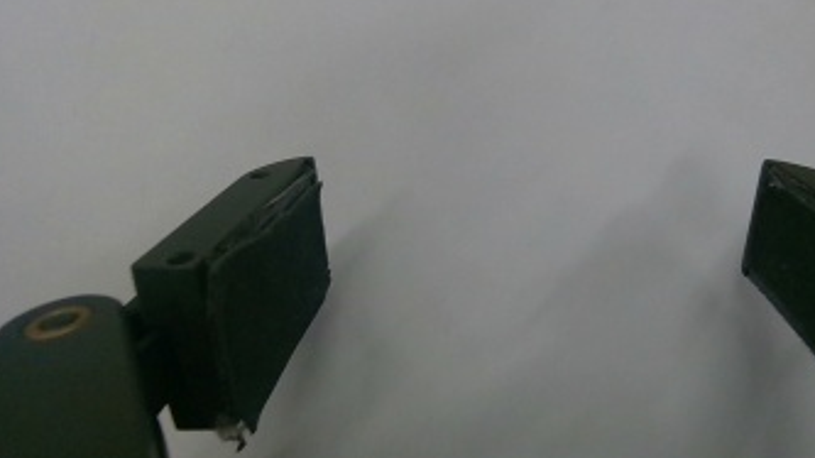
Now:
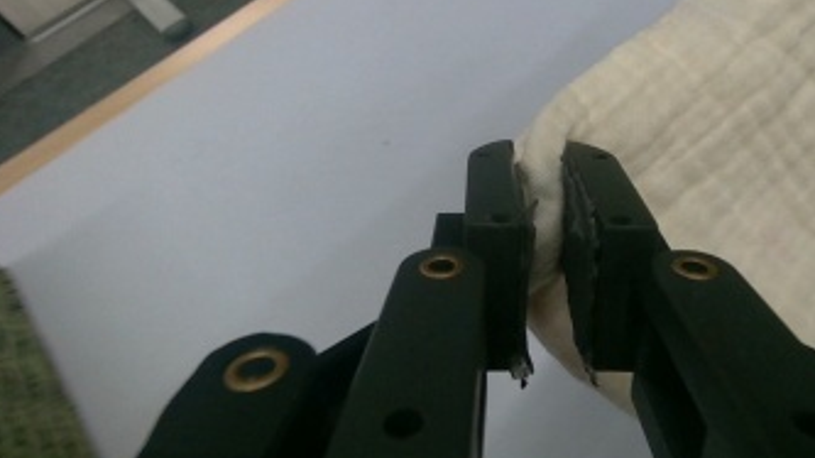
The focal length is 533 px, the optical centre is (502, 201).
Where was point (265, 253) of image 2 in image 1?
out of view
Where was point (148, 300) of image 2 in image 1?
out of view
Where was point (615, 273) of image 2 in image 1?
on the gripper
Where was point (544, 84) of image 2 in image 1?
out of view
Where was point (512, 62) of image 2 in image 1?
out of view
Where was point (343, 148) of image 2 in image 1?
out of view
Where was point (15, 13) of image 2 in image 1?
out of view
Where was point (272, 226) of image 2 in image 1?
out of view
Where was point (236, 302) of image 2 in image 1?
out of view
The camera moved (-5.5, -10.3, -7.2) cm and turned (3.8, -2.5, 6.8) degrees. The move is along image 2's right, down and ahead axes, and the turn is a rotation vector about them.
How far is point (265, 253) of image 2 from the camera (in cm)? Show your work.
In image 1: out of view, so can't triangulate
Estimated depth ~ 24.7 cm
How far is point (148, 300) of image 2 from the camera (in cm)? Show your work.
In image 1: out of view, so can't triangulate
Estimated depth ~ 23.9 cm
